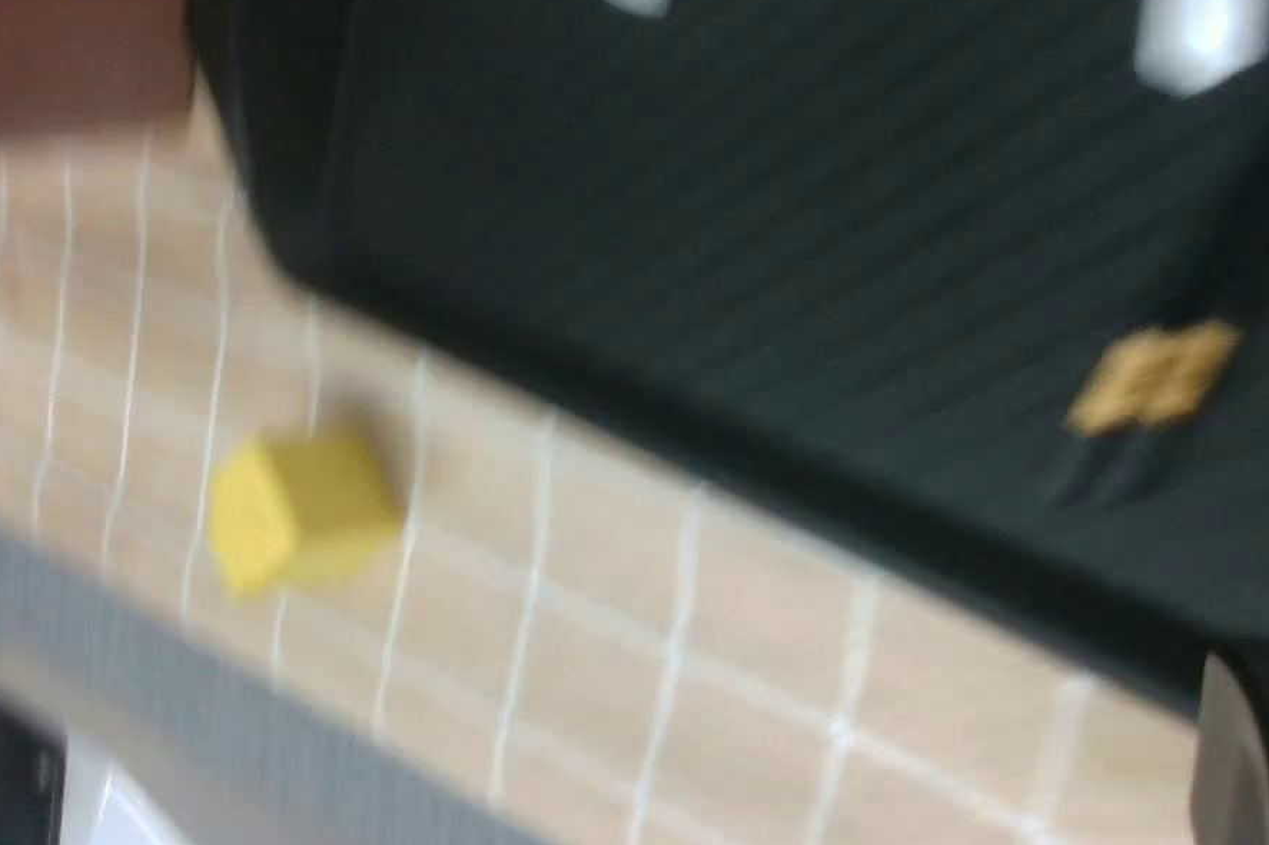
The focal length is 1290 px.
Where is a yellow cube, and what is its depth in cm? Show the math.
Location: (295, 508)
Edges: (209, 526), (387, 487)
Apparent span = √((387 − 209)² + (526 − 487)²) = 182 px
Actual span ≈ 5.2 cm
Depth = focal length × actual span ÷ apparent span = 1290 × 5.2 ÷ 182 = 36.9 cm
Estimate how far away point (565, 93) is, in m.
0.341
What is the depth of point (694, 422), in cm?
32.1
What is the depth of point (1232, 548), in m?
0.241
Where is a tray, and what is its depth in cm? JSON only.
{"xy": [833, 176], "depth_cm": 29.4}
